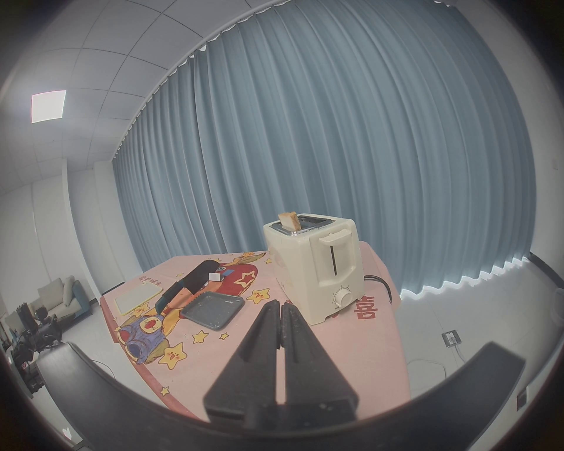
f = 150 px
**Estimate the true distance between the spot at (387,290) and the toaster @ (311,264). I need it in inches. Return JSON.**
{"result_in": 7.9}

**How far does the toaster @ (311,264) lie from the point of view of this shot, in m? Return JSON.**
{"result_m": 0.219}

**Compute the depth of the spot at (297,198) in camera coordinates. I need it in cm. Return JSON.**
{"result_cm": 105.6}

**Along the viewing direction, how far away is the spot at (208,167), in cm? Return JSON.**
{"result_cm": 121.0}

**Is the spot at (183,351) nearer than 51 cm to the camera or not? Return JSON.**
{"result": true}

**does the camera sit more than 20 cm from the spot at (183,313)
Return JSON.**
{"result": true}

